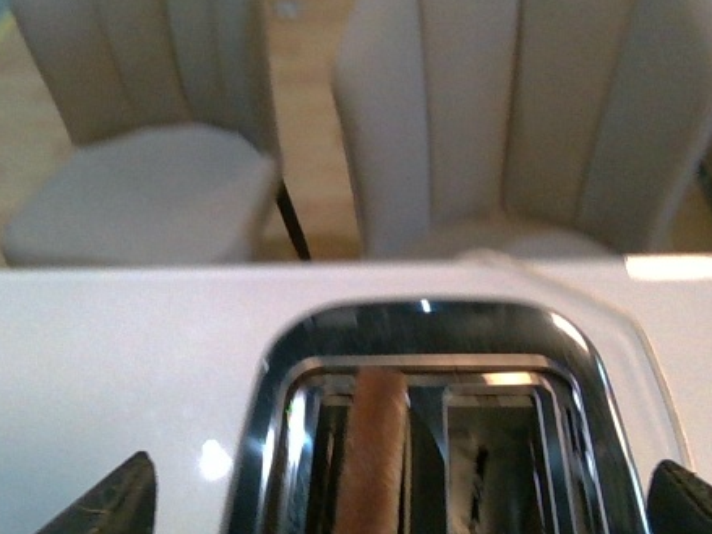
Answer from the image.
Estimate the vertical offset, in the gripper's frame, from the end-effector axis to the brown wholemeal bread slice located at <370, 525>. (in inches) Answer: 3 down
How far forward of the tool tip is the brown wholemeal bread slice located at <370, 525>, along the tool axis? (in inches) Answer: 3
